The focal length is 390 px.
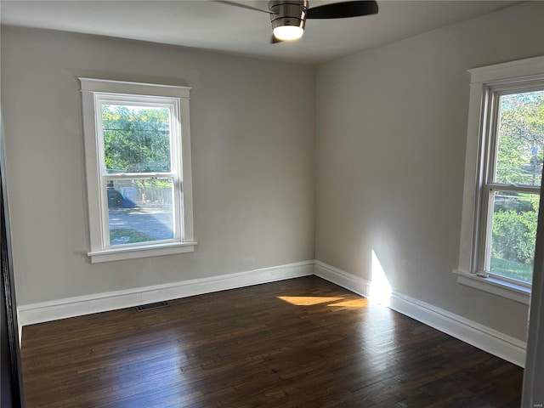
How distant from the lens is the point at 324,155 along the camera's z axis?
15.1 feet

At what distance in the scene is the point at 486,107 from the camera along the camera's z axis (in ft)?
9.47

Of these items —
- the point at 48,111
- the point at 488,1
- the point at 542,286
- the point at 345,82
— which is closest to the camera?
the point at 542,286

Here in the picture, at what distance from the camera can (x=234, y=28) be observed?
3.18 metres

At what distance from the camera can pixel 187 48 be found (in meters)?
3.82

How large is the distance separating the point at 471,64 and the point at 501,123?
1.68ft

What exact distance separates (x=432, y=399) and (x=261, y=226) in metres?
2.55

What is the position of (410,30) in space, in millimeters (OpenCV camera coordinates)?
(1152, -1440, 3215)

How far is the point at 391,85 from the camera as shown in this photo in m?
3.65

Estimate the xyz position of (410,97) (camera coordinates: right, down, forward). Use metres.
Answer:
(1.24, -0.95, 3.46)

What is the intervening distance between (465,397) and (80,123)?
365cm

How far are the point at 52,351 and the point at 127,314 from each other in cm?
77

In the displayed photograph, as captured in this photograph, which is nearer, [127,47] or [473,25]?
[473,25]

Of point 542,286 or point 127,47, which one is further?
point 127,47

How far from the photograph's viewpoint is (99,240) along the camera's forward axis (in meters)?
3.66

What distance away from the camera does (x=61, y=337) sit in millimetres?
3199

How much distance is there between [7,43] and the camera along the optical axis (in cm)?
314

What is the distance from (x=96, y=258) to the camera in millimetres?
3650

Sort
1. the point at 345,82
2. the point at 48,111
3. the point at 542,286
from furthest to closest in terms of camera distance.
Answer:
the point at 345,82, the point at 48,111, the point at 542,286

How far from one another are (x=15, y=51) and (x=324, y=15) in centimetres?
257

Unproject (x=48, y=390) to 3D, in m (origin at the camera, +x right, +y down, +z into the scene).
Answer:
(-1.44, 1.20, 2.50)

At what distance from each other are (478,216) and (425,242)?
54cm
